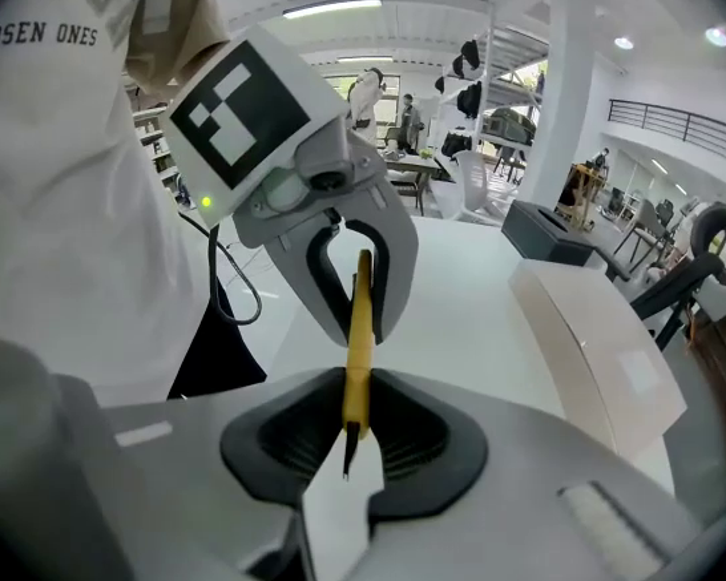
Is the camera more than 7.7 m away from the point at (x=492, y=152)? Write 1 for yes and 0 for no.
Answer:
0
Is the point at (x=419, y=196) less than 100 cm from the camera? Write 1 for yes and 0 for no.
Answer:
0
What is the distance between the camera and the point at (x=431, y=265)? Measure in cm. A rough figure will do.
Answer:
36 cm from the camera.
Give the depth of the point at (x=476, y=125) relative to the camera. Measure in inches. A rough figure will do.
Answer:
It's roughly 40 in from the lens.
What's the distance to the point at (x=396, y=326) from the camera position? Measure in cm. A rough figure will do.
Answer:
I'd estimate 27 cm.
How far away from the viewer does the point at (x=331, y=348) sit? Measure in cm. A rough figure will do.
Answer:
Somewhere near 24 cm.
